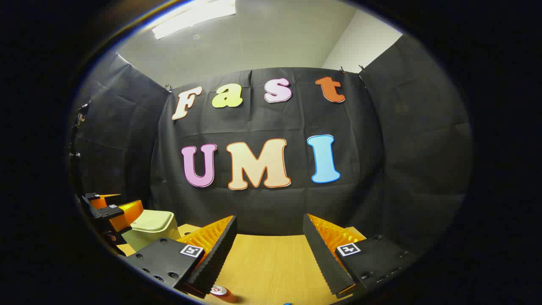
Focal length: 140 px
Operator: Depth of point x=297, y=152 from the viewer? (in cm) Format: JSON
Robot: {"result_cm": 74.6}
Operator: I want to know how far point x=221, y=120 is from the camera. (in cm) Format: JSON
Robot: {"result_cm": 82.6}
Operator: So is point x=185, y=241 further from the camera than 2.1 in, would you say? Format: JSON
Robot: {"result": true}
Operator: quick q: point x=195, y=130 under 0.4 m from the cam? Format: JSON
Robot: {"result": false}
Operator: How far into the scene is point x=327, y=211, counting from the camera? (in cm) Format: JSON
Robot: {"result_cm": 70.0}
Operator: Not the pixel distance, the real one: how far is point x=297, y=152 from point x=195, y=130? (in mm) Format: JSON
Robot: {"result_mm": 677}
